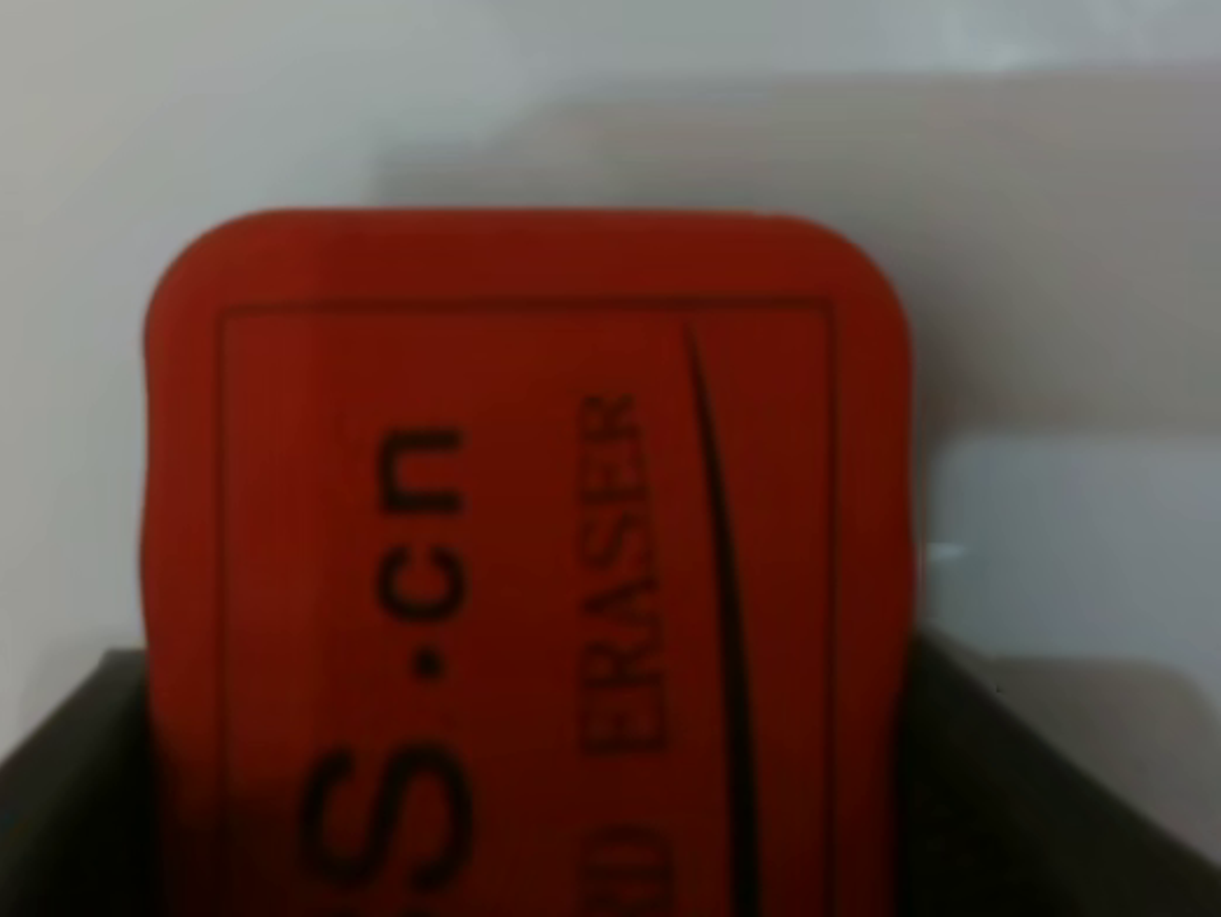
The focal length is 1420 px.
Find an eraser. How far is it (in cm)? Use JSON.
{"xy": [532, 546], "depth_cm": 11.1}
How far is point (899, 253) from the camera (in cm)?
12.7
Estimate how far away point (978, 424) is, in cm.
12.8
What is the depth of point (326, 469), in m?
0.11
